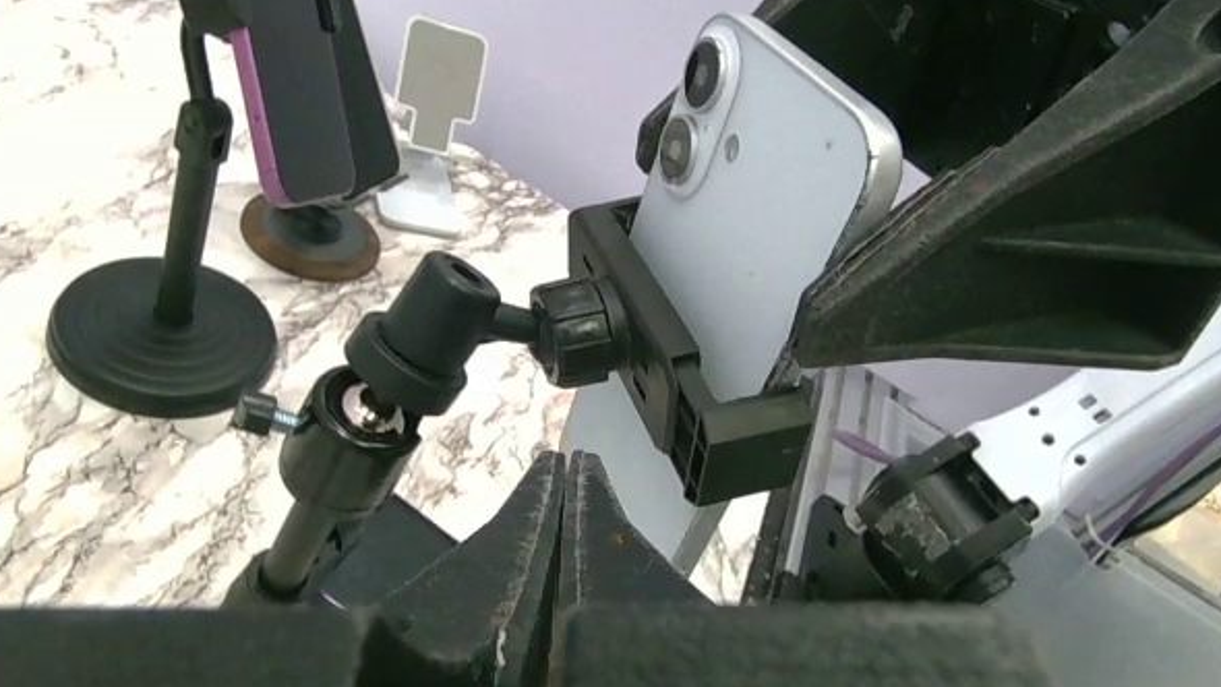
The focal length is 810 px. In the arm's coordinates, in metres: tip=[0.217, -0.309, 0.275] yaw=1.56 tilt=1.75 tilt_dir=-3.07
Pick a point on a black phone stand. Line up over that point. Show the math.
Black phone stand: at (166, 338)
Where the gripper would land: below the picture
Error right in the picture ≈ -0.143 m
Error up in the picture ≈ 0.239 m
Picture right, in the arm's axes = (cos(yaw), sin(yaw)) = (cos(1.56), sin(1.56)) = (0.011, 1.000)
Picture up, in the arm's axes = (-sin(yaw), cos(yaw)) = (-1.000, 0.011)
Move = error right * picture right + error up * picture up = -0.143 * (0.011, 1.000) + 0.239 * (-1.000, 0.011) = (-0.241, -0.140) m
Target = tip + move = (0.217, -0.309) + (-0.241, -0.140) = (-0.024, -0.449) m
Length of the move = sqrt((-0.241)^2 + (-0.140)^2) = 0.279 m
Already lined up (within 0.02 m)? 0.279 >= 0.02, so no
